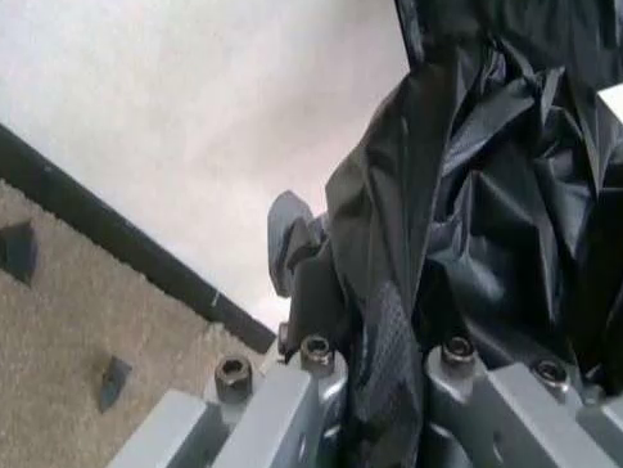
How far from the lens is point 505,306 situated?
132 mm

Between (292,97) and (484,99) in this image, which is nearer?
(484,99)

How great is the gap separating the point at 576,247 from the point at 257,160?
1.008 feet

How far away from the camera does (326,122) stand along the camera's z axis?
366 millimetres

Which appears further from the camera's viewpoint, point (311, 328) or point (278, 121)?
point (278, 121)

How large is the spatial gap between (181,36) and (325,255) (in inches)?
9.86

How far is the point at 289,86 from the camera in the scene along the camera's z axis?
1.125 ft

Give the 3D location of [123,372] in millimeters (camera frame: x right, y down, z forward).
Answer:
(-222, 123, 497)

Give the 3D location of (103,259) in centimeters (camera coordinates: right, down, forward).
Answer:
(-24.3, 2.2, 49.4)

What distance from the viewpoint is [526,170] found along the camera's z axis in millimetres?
134

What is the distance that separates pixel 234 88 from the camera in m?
0.345

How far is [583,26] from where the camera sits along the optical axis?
233 mm

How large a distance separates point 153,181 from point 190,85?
0.376ft

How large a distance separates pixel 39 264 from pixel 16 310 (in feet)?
0.133

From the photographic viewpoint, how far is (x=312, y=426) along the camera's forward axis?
3.23 inches

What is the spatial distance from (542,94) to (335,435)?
10.8cm

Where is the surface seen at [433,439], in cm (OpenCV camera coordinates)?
(2.7, 3.4, 8.9)

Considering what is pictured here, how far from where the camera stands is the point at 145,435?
0.072m

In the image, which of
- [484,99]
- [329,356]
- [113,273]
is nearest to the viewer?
[329,356]

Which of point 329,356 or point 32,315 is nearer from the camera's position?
point 329,356

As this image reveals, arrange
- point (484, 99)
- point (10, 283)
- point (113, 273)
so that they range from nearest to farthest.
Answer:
point (484, 99)
point (10, 283)
point (113, 273)

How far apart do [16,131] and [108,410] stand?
0.239 m

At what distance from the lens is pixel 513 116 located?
0.134 metres
